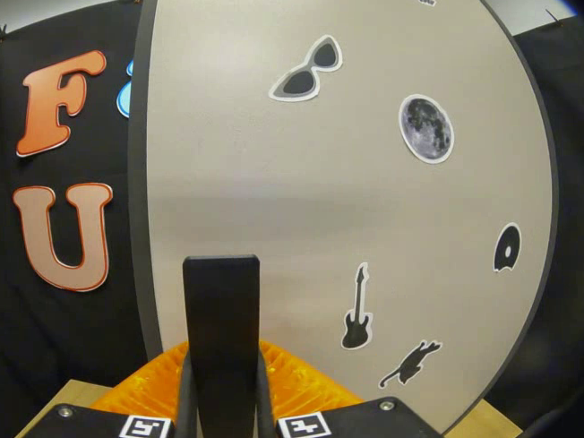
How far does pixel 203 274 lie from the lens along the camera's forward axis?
0.115 meters

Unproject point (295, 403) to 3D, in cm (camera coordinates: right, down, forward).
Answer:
(0.6, 7.8, 8.8)

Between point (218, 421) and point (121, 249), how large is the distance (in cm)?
59.4

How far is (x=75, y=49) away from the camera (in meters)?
0.517

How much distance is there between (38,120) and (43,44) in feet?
1.190

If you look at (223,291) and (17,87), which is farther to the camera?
(17,87)

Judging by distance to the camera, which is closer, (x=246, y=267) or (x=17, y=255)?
(x=246, y=267)

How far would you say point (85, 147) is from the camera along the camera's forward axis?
54.0 centimetres

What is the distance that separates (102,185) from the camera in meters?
0.557

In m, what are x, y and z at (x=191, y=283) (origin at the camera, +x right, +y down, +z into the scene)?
(-0.042, 0.032, 0.114)

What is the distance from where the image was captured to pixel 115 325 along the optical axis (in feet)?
1.949

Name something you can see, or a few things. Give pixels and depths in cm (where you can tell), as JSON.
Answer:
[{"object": "sticker-dotted cabinet door", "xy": [346, 197]}, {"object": "handle", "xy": [220, 330], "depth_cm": 11.7}]

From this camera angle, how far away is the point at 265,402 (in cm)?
8.7

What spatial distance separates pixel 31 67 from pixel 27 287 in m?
0.775

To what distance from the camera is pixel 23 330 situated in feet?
1.692

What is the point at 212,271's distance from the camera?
0.117m

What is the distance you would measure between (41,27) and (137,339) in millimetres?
1229

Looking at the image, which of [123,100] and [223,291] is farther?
[123,100]
